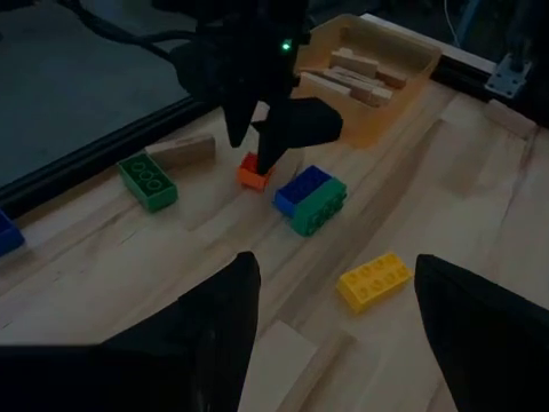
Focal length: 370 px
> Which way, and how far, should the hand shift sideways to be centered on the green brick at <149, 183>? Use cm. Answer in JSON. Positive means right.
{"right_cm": -16.9}
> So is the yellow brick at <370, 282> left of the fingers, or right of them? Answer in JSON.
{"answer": "right"}
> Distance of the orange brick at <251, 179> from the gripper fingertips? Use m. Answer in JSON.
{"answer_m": 0.306}
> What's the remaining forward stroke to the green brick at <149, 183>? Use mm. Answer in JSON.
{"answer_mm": 257}
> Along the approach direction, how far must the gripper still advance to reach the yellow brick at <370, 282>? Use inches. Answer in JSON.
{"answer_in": 7.5}
